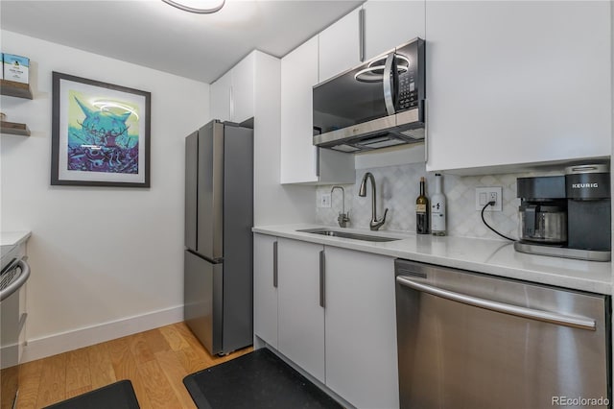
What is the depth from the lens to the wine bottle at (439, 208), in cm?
156.0
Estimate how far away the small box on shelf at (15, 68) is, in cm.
186.7
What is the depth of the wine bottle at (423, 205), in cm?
163.6
